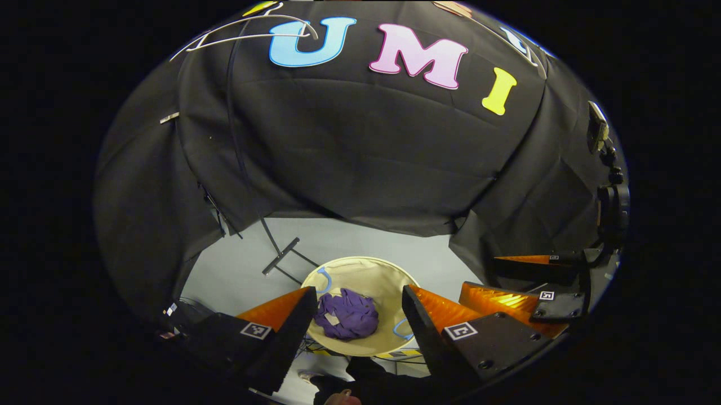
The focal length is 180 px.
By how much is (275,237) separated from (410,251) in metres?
0.712

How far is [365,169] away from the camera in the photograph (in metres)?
0.697

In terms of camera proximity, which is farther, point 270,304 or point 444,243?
point 444,243

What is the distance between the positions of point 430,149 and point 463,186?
0.269 m

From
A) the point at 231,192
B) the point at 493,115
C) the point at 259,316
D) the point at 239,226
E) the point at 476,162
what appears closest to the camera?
the point at 259,316

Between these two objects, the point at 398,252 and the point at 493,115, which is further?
the point at 398,252

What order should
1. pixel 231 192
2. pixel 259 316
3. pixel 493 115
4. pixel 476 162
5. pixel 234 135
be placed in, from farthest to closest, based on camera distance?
pixel 231 192
pixel 476 162
pixel 493 115
pixel 234 135
pixel 259 316

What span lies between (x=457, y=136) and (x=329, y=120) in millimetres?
486

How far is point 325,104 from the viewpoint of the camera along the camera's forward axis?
520mm

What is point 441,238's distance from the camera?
0.926 metres

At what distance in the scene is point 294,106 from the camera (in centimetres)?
51.6

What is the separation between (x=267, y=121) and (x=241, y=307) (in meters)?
0.972

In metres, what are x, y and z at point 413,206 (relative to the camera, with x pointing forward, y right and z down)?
(0.813, 0.248, 0.000)

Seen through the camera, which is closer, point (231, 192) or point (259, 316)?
point (259, 316)

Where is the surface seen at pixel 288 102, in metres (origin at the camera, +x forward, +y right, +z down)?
(0.504, -0.257, -0.418)

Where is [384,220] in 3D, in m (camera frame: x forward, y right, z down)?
(0.891, 0.120, 0.083)

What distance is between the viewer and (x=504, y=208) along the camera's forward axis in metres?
0.620

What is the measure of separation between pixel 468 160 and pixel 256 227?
3.828ft

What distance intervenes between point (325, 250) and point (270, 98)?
0.792 meters

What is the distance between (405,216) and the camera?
0.871 m

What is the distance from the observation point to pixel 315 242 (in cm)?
86.1

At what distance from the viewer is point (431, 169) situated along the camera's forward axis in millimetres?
683

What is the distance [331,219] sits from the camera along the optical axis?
950 mm
